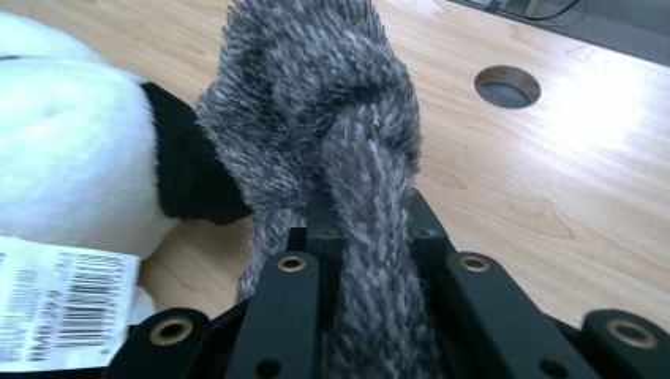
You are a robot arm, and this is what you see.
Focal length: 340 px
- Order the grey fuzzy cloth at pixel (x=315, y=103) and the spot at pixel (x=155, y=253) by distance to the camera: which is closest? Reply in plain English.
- Between the spot at pixel (x=155, y=253) and the grey fuzzy cloth at pixel (x=315, y=103), the nearer to the camera turns out to be the grey fuzzy cloth at pixel (x=315, y=103).
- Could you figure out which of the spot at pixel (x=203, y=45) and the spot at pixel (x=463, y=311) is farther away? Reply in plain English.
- Of the spot at pixel (x=203, y=45) and the spot at pixel (x=463, y=311), the one farther from the camera is the spot at pixel (x=203, y=45).
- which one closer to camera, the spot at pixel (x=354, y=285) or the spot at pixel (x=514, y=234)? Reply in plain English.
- Of the spot at pixel (x=354, y=285) and the spot at pixel (x=514, y=234), the lower depth value goes to the spot at pixel (x=354, y=285).
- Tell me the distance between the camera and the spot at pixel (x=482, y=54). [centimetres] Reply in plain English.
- The range from the camera to the spot at pixel (x=482, y=54) is 29 centimeters.
